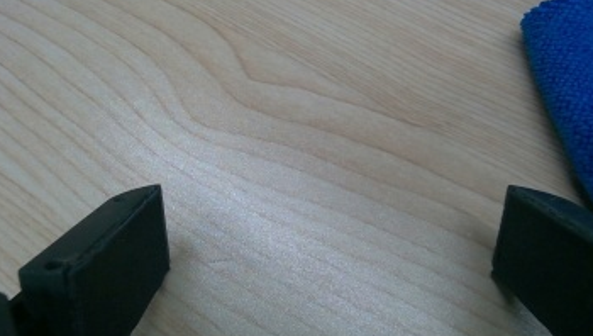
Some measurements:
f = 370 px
What's the depth to the spot at pixel x=536, y=289? Measure in centimetres. Use a full sentence. -> In this image, the depth of the spot at pixel x=536, y=289 is roughly 7 centimetres.
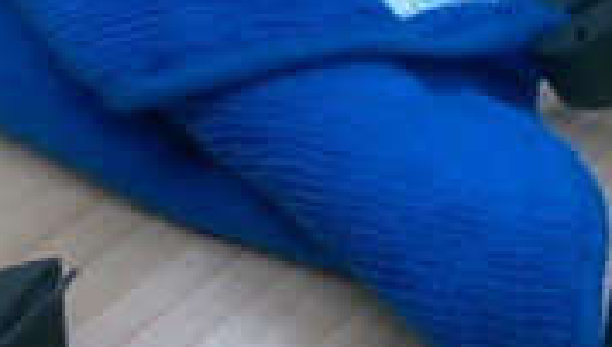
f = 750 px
What's the depth to the spot at pixel x=5, y=77? Measure in centimetres. Use a full sentence. -> In this image, the depth of the spot at pixel x=5, y=77 is roughly 16 centimetres.
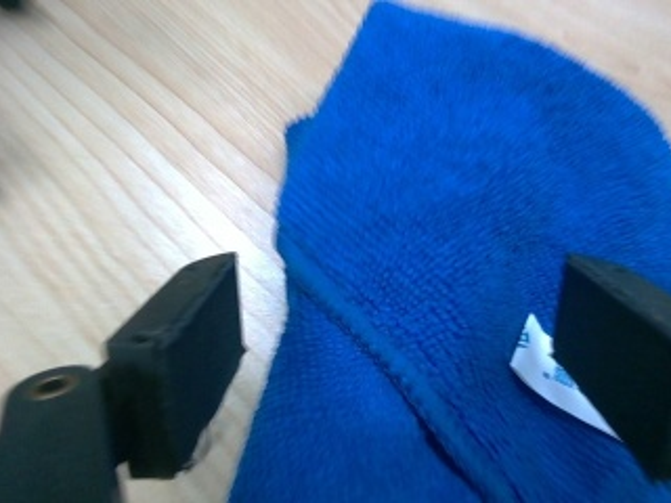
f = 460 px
What's the depth to the spot at pixel x=256, y=145? Measure in centimetres. Use a full sentence. -> In this image, the depth of the spot at pixel x=256, y=145 is roughly 17 centimetres.
